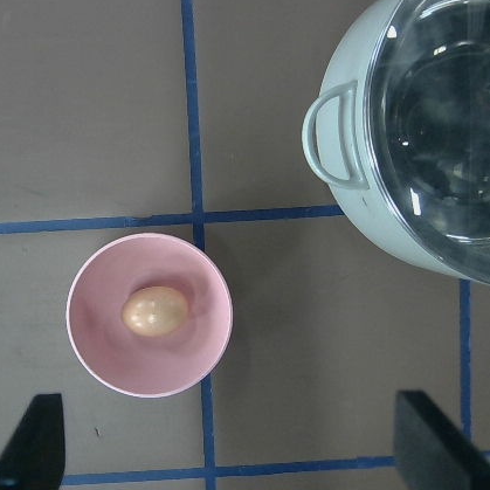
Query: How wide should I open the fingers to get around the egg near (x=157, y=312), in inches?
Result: about 2.2 inches
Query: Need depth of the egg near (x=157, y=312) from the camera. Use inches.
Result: about 18.5 inches
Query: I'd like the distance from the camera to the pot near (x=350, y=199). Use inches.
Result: about 16.1 inches
